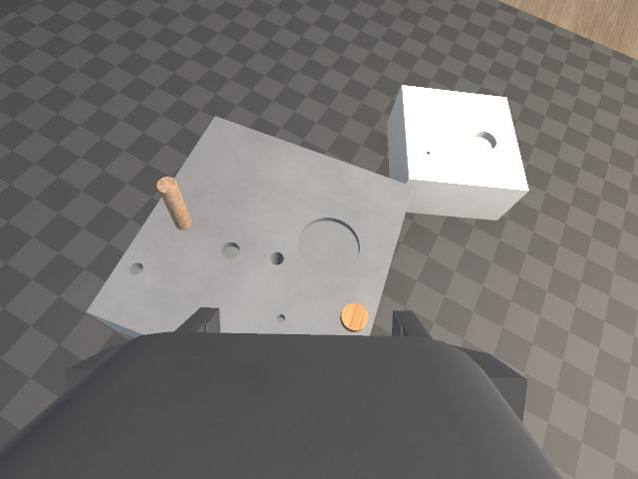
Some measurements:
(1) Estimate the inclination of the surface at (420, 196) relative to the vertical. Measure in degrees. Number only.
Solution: 0
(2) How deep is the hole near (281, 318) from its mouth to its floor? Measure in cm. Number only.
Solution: 1
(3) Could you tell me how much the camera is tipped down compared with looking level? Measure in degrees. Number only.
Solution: 63
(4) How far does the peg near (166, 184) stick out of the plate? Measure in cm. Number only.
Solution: 6
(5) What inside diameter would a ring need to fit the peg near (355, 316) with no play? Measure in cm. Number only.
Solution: 2
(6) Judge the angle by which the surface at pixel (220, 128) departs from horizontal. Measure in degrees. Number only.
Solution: 0
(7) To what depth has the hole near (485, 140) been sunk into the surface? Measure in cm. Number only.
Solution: 1
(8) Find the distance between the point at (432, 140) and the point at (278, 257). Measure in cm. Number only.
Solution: 20
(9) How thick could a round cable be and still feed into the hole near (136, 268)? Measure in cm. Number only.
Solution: 1
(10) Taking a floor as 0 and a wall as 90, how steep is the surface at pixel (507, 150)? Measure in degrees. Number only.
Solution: 0
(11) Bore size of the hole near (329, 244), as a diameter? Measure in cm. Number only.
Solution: 5
